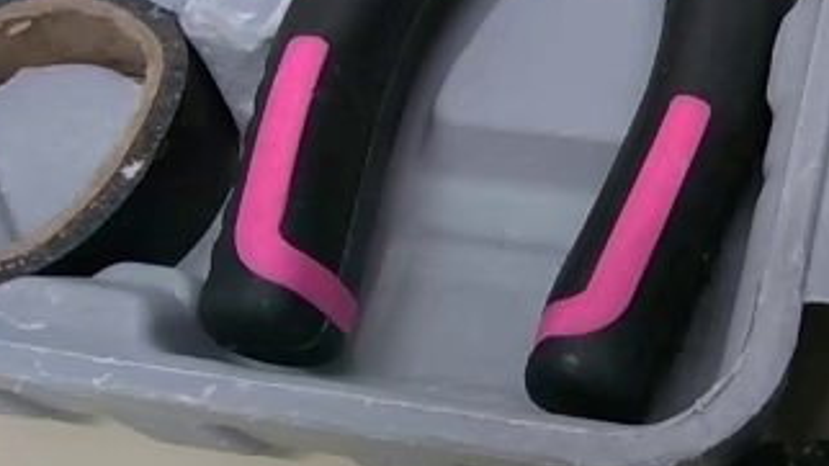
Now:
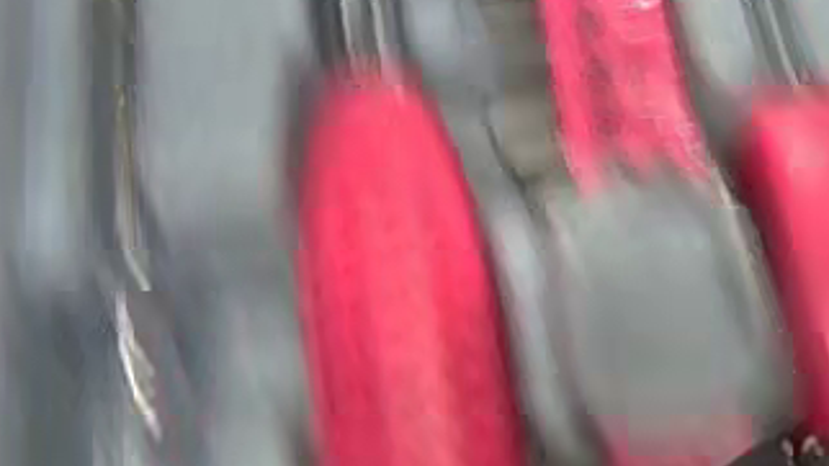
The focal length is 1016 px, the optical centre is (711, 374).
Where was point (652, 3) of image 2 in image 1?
out of view
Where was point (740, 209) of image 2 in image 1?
out of view
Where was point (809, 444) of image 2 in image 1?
on the gripper
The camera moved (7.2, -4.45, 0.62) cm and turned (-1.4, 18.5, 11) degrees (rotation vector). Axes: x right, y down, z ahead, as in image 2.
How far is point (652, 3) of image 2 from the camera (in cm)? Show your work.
In image 1: out of view, so can't triangulate
Depth ≈ 12.9 cm
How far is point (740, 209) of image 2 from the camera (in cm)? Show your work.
In image 1: out of view, so can't triangulate
Depth ≈ 11.4 cm
